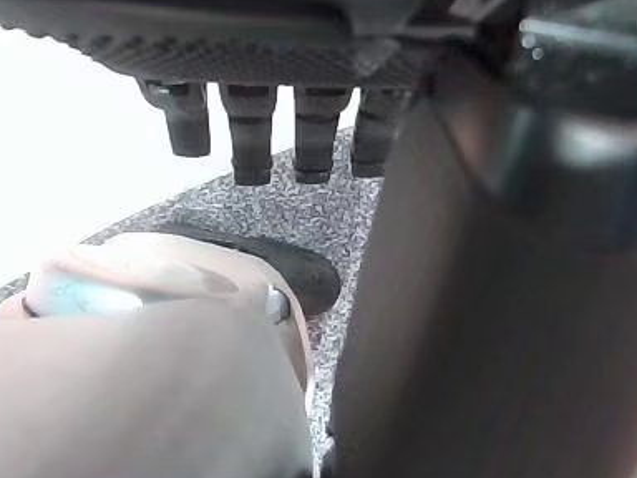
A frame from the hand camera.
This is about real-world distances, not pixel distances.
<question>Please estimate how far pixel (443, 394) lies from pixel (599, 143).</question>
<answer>Approximately 5.6 centimetres.</answer>
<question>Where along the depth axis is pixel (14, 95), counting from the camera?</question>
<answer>Approximately 47.9 centimetres.</answer>
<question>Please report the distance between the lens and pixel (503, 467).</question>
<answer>Approximately 9.3 centimetres.</answer>
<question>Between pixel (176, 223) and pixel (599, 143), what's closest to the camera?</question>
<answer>Pixel (599, 143).</answer>
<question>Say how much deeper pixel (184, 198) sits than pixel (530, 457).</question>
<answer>Approximately 43.1 centimetres.</answer>
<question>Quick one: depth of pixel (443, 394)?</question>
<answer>Approximately 9.3 centimetres.</answer>
